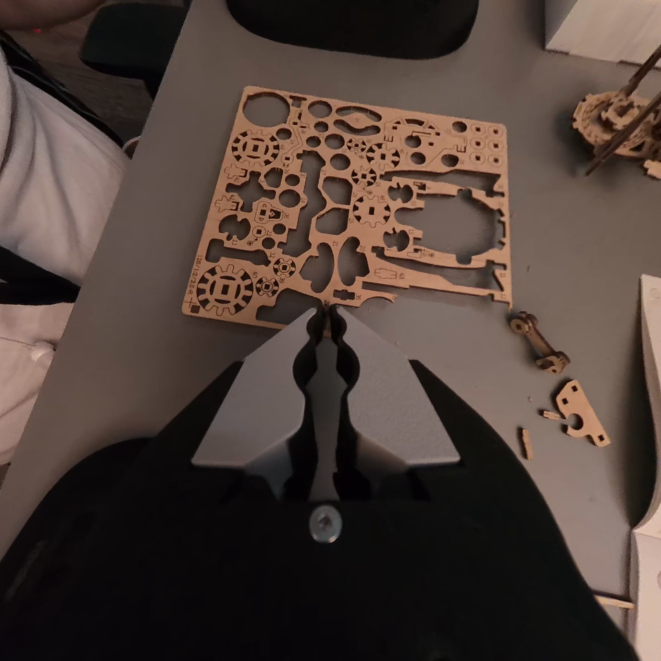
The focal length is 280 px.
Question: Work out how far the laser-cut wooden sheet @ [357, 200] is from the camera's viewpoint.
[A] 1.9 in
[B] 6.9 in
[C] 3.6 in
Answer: B

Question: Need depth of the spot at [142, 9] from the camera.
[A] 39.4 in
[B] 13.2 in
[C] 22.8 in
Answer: B

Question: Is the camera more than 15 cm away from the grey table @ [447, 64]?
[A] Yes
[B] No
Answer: A

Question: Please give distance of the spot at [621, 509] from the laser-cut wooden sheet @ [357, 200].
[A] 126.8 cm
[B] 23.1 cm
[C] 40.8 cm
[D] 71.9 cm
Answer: B

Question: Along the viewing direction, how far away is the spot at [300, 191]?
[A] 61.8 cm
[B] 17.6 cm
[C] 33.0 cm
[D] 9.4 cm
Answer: B

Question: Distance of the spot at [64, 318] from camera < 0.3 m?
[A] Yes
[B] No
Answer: A

